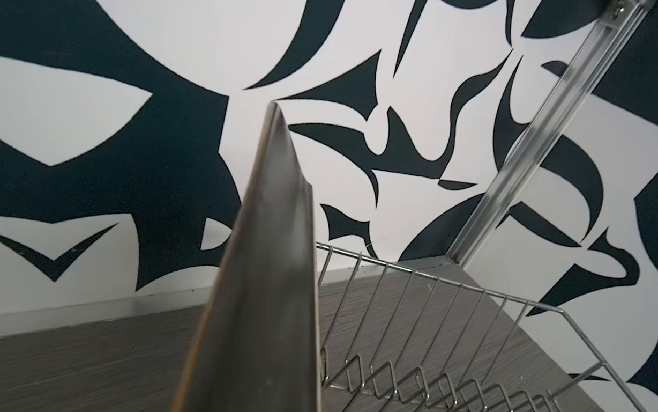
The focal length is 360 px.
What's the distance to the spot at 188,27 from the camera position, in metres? 0.257 metres.
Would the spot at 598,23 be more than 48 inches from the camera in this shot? No.
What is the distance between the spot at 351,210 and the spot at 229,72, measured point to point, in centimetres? 22.0 centimetres.
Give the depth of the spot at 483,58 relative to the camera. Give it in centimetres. 43.1 centimetres.
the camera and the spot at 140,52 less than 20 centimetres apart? No.
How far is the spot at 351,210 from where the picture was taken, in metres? 0.452 metres.
